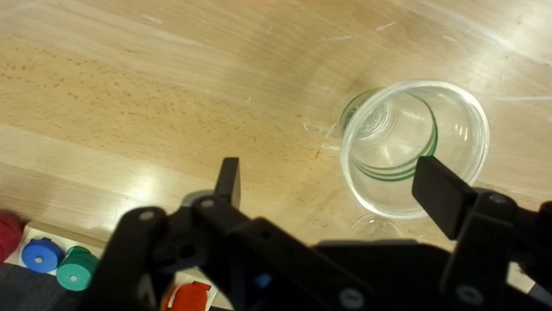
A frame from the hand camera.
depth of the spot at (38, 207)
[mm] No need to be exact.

338 mm.

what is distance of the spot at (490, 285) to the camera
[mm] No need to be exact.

70 mm.

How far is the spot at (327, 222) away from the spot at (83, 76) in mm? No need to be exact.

289 mm.

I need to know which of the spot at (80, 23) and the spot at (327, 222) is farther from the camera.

The spot at (327, 222).

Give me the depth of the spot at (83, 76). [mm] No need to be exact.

294 mm.

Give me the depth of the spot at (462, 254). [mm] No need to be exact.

80 mm.

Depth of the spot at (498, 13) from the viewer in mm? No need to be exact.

292 mm.

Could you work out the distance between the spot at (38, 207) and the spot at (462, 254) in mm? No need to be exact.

398 mm.

